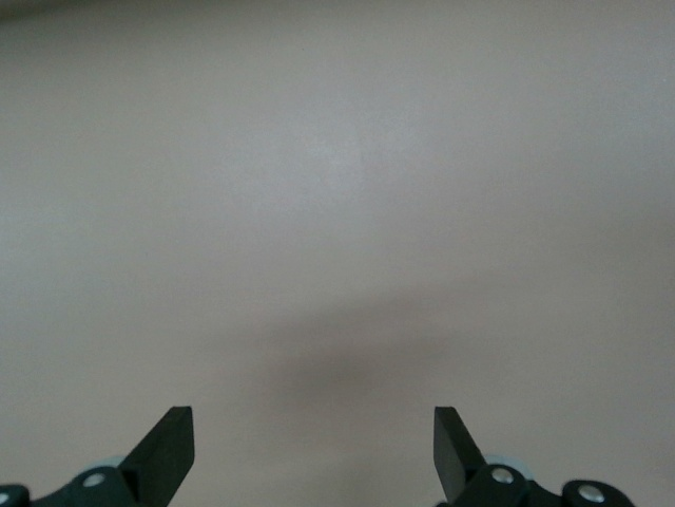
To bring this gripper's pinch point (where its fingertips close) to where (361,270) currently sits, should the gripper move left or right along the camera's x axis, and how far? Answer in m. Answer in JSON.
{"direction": "right", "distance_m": 0.038}

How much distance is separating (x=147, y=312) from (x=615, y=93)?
70.0 cm

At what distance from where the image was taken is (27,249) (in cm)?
56.5

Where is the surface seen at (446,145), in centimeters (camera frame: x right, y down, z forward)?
(14.1, -15.0, 54.4)

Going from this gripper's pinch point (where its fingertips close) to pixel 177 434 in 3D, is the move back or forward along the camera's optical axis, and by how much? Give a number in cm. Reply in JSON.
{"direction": "back", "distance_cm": 2.7}

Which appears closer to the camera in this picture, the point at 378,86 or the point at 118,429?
the point at 378,86

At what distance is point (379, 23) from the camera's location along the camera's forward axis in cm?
52.9

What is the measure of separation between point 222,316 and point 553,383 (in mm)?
477

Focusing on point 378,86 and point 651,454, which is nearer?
point 378,86

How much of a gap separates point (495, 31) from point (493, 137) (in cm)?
13.6

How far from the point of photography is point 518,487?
0.100 m

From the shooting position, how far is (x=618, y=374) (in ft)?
1.881

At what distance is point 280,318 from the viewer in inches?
22.49

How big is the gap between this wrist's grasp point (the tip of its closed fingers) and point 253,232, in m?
0.421

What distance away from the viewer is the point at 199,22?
0.532 meters

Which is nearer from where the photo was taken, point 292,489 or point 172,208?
point 172,208

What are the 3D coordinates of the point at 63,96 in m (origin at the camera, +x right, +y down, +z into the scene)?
(-0.371, -0.216, 0.543)

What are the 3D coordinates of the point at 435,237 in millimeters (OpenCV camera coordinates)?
(128, -29, 557)

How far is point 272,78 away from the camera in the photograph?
0.538 m

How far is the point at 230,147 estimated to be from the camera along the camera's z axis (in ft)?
1.797

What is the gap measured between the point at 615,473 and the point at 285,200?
2.011ft

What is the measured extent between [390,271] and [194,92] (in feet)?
1.169

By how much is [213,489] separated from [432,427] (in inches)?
13.19

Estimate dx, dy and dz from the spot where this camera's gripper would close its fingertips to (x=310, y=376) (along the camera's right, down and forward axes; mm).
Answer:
(-32, 105, 415)

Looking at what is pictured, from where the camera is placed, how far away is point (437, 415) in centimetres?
14.9
